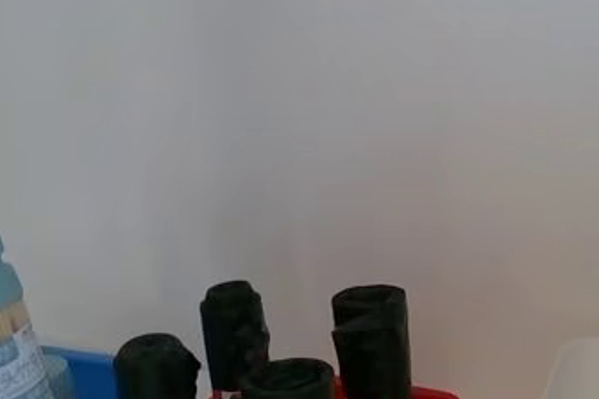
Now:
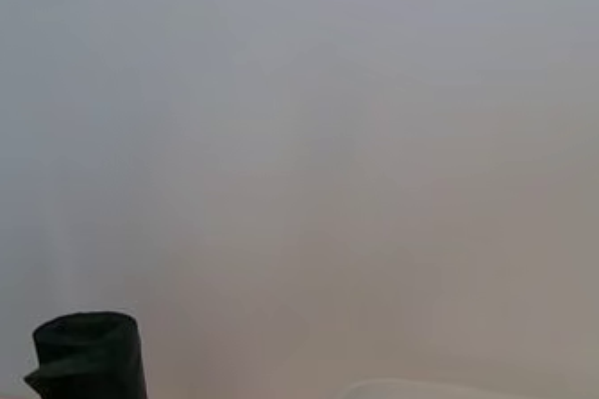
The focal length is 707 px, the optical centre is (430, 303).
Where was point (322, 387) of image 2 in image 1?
[525, 357]
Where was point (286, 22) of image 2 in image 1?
[497, 47]
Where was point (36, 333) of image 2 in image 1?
[333, 300]
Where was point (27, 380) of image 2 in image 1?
[332, 334]
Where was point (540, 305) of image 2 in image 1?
out of view
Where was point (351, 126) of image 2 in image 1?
[552, 128]
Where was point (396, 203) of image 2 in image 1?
[592, 191]
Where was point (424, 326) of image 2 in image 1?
out of view
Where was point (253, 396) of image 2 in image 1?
[463, 367]
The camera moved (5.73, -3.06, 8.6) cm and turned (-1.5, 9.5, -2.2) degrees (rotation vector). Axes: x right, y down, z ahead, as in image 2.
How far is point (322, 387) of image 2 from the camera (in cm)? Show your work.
Match in image 1: (525, 357)
Lens distortion: small
Corrected for the turn = (525, 357) rotated by (1.5, -9.5, 2.2) degrees = (405, 339)
Disparity in x = 405 - 322 = 83 px
Pixels from centre = 405 - 430 = -25 px
Depth = (focal length * move right - pixels from centre * move ahead) / disparity = (707 * 5.73 - (-25) * 8.6) / 83 = (4051.11 - (-215)) / 83 = 4266.11 / 83 = 51.4 cm
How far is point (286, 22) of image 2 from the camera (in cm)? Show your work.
Match in image 1: (497, 47)
Lens distortion: small
Corrected for the turn = (497, 47) rotated by (1.5, -9.5, 2.2) degrees = (390, 27)
Disparity in x = 390 - 286 = 104 px
Pixels from centre = 390 - 430 = -40 px
Depth = (focal length * move right - pixels from centre * move ahead) / disparity = (707 * 5.73 - (-40) * 8.6) / 104 = (4051.11 - (-344)) / 104 = 4395.11 / 104 = 42.3 cm
